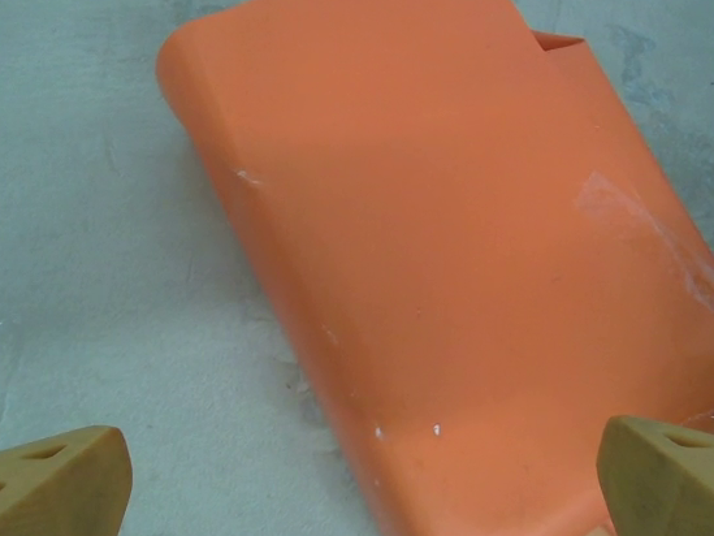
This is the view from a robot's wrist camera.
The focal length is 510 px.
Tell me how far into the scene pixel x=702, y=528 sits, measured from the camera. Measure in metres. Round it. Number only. 0.07
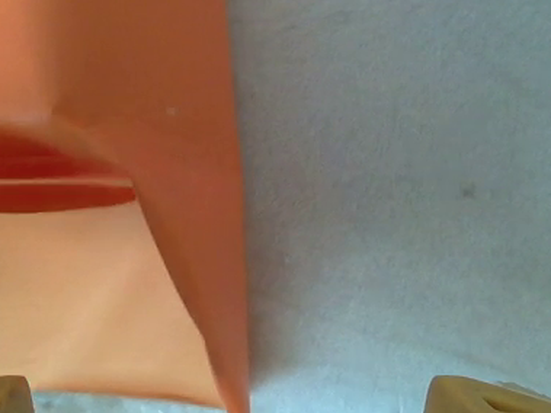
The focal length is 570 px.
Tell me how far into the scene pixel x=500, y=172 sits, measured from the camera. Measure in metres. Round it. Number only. 0.12
